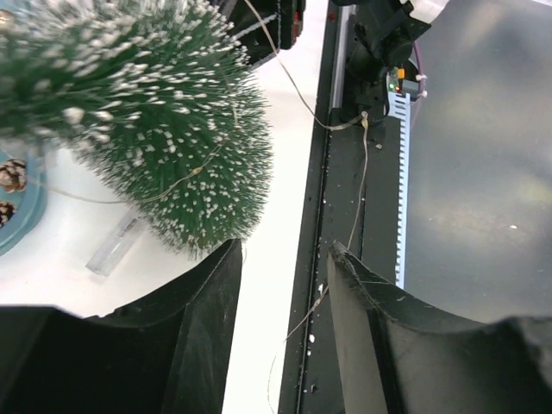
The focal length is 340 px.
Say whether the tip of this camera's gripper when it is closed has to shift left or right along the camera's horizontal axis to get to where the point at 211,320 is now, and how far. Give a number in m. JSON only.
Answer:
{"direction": "left", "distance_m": 0.020}

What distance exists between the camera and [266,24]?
0.691 feet

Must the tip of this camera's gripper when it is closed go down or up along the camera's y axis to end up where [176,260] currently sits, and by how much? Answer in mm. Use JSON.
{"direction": "down", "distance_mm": 47}

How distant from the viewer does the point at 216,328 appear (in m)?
0.102

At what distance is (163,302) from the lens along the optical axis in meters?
0.082

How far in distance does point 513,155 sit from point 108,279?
64.9 centimetres

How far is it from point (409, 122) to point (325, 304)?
316mm

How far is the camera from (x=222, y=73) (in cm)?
18.8

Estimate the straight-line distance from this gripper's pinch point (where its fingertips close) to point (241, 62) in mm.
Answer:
119

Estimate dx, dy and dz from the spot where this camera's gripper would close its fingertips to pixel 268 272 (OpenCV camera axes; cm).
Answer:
(-1.6, 6.6, 29.5)

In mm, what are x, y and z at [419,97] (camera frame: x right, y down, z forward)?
(230, -182, 554)

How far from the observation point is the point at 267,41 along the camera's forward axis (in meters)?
0.218

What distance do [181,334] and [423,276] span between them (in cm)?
47.8

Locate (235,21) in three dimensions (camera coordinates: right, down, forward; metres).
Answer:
(-0.028, -0.116, 0.208)

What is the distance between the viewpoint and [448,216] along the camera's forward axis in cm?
51.4

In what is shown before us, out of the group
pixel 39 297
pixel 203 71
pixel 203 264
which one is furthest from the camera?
pixel 39 297

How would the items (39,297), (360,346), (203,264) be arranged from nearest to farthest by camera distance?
1. (360,346)
2. (203,264)
3. (39,297)

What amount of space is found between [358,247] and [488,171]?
0.890 ft

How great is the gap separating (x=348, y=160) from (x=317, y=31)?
0.229 metres

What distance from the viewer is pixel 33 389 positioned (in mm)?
34

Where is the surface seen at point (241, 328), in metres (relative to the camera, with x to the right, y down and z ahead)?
(-0.049, 0.151, 0.422)

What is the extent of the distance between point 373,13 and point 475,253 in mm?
372

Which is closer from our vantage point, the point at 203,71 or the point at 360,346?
the point at 360,346

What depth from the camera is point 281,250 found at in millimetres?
455

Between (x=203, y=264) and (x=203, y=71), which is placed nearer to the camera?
(x=203, y=264)

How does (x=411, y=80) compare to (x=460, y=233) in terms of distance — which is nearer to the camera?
(x=460, y=233)

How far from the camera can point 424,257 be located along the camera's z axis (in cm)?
49.1
